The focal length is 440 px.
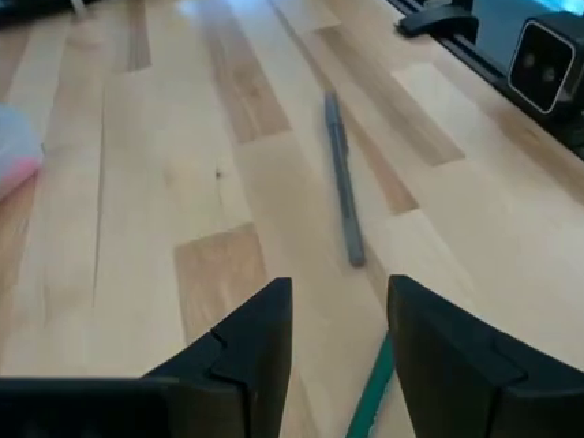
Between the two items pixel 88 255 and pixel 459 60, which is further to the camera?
pixel 459 60

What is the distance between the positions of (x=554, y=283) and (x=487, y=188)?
0.215 feet

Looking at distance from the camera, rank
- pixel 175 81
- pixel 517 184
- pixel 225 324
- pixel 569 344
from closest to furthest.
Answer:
pixel 225 324, pixel 569 344, pixel 517 184, pixel 175 81

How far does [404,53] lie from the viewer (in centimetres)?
35.9

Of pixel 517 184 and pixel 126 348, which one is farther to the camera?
pixel 517 184

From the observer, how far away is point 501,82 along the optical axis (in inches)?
12.08

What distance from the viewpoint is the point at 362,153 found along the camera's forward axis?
11.03 inches

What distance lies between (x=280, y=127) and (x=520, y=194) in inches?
6.31

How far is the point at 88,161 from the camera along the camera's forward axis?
316 mm

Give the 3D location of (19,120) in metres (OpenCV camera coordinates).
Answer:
(-0.184, -0.066, 0.302)

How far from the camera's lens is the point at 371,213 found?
24.4 centimetres

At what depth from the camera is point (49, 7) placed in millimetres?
534

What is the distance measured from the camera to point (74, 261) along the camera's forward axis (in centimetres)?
25.0

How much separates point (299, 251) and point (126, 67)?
285mm

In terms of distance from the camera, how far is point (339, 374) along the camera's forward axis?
0.602 ft

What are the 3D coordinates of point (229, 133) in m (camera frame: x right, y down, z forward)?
(-0.044, -0.061, 0.316)

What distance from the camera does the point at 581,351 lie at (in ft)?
0.57

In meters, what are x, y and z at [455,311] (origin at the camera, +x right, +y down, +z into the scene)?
(0.031, 0.018, 0.083)

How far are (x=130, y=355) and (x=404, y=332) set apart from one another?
15.5 centimetres

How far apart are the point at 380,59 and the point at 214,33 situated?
6.93 inches

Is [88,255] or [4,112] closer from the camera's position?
[88,255]

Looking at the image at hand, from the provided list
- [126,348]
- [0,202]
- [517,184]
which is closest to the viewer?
[126,348]

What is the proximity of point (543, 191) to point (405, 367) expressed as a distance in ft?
0.63
